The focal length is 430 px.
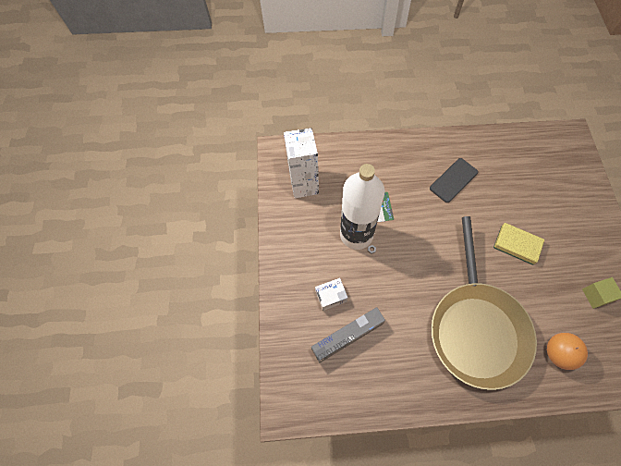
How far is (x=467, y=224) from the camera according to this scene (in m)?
1.040

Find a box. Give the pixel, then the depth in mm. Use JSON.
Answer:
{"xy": [347, 335], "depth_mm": 969}

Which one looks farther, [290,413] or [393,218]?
[393,218]

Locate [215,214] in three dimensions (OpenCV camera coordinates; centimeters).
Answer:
(-42.4, -8.1, 196.3)

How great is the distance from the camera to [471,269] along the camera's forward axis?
1.015m

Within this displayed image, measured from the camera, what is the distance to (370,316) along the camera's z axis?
0.984 meters

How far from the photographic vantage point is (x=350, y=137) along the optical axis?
4.067 ft

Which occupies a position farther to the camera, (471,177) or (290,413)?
(471,177)

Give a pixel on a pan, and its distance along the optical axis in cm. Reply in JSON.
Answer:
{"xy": [482, 330], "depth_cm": 100.2}

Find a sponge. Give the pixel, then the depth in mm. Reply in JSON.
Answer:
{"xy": [518, 243], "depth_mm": 1064}

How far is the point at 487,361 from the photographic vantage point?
0.973 meters

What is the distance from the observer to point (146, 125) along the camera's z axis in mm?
2173

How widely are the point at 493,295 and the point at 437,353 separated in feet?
0.682

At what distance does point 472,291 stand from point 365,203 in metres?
0.372

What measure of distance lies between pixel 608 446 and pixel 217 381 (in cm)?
147.9

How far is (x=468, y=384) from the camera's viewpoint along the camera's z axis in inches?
36.13

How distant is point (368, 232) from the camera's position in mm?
1010

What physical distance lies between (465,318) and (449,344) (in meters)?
0.076

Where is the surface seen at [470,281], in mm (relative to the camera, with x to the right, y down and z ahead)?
(385, 116, 1012)

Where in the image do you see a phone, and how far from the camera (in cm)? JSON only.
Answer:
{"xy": [454, 180], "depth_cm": 116.2}

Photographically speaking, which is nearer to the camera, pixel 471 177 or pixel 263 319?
pixel 263 319
